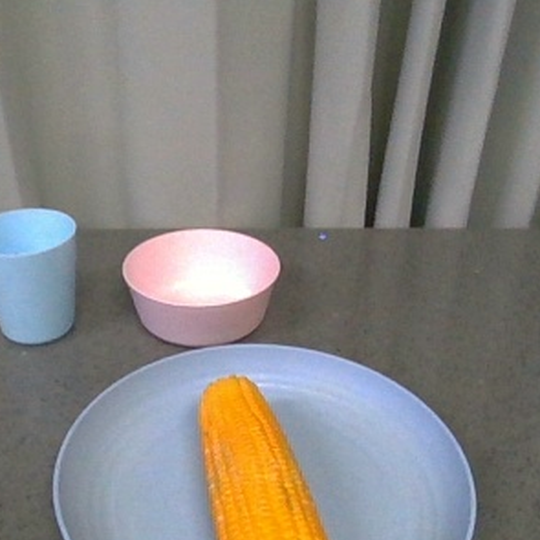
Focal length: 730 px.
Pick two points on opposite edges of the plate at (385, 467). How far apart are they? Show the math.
Real size: about 21.5 cm
Edge pixels: (54, 499), (475, 499)
Size in pixels = 475 - 54 = 421 px
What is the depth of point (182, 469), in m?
0.422
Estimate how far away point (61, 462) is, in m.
0.393
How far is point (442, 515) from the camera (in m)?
0.376
